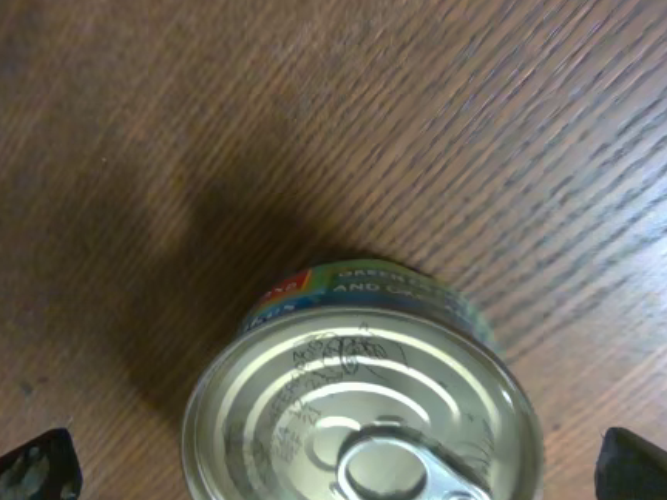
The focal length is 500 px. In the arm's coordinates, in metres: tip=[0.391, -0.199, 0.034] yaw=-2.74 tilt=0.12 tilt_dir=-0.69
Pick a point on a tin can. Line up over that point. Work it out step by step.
Tin can: at (362, 434)
Spot straight below the gripper: (343, 422)
Error right in the image ≈ 0.003 m
Error up in the image ≈ -0.002 m
Image right, in the arm's axes = (cos(yaw), sin(yaw)) = (cos(-2.74), sin(-2.74)) = (-0.920, -0.391)
Image up, in the arm's axes = (-sin(yaw), cos(yaw)) = (0.391, -0.920)
Move = error right × image right + error up × image up = 0.003 × (-0.920, -0.391) + (-0.002) × (0.391, -0.920) = (-0.004, 0.001) m
Goal = tip + move = (0.391, -0.199) + (-0.004, 0.001) = (0.387, -0.198) m
Distance to move = √((-0.004)² + 0.001²) = 0.004 m
Lined up before the move (within 0.02 m)? 0.004 < 0.02, so yes
